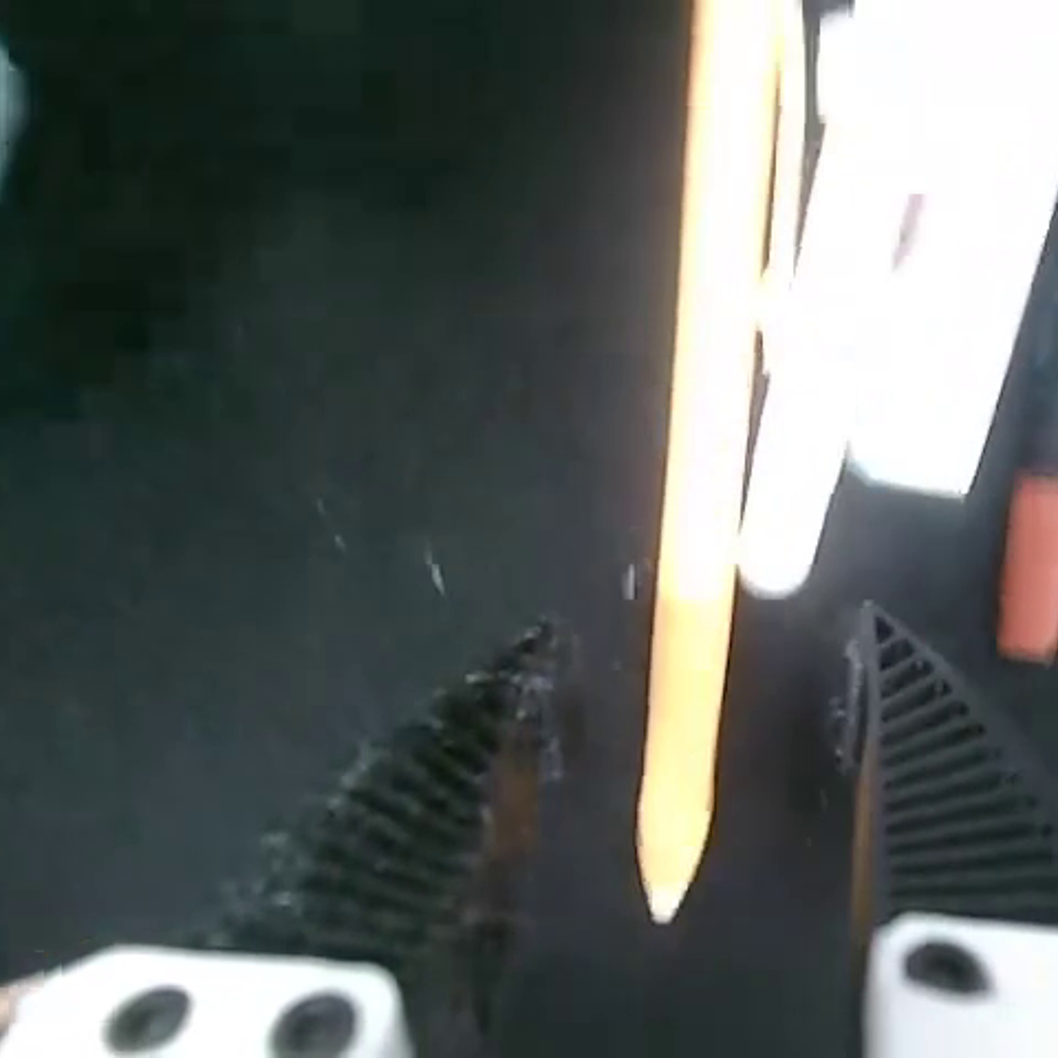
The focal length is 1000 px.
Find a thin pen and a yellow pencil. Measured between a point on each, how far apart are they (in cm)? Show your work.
Thin pen: pixel (1048, 560), depth ~ 14.6 cm
Yellow pencil: pixel (713, 333), depth ~ 13.0 cm
Difference in the image plane ~ 5.8 cm
Depth difference = 14.6 - 13.0 = 1.6 cm
Distance = sqrt(difference in the image plane**2 + depth difference**2) = sqrt(5.8**2 + 1.6**2) = 6.0 cm
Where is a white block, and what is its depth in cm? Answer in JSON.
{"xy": [966, 221], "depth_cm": 13.0}
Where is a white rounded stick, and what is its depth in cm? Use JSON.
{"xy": [801, 439], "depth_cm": 13.7}
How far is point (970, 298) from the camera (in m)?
0.133
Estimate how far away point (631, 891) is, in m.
0.163
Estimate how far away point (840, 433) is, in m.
0.138
